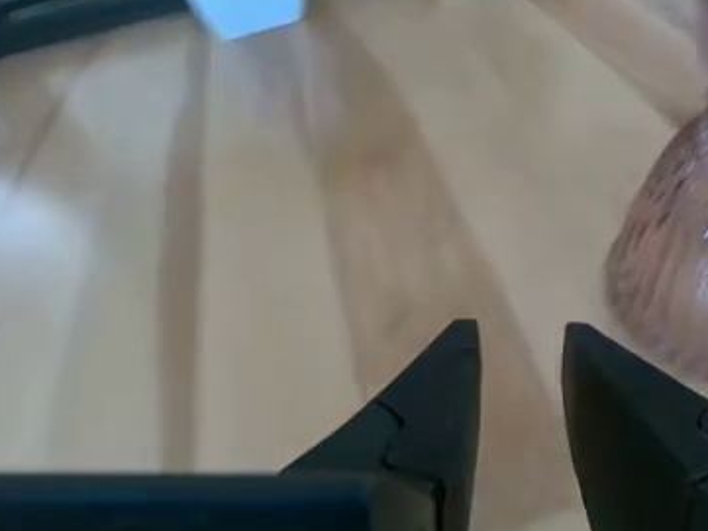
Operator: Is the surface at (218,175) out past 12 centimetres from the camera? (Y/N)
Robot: Y
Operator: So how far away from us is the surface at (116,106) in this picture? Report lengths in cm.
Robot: Approximately 34.3 centimetres
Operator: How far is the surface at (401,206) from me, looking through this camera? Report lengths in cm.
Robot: Approximately 22.3 centimetres
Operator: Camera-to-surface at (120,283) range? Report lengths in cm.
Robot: Approximately 23.2 centimetres
